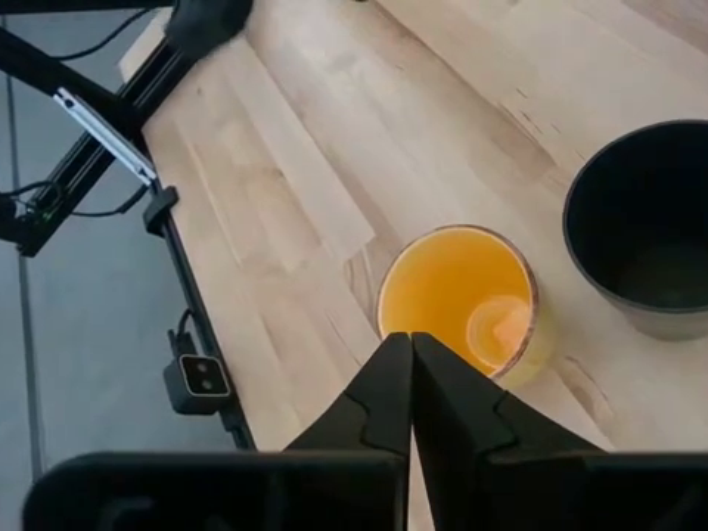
Question: Tell me the sideways distance I'd have to cover to line up with the orange mug near (462,303).
(A) right by 5cm
(B) left by 5cm
Answer: A

Question: Sideways move to line up with the black cup near (683,221), please.
(A) left by 16cm
(B) right by 16cm
Answer: B

Question: How much does the wrist need to advance for the fingertips to be even with the orange mug near (462,303)?
(A) 31cm
(B) 20cm
Answer: B

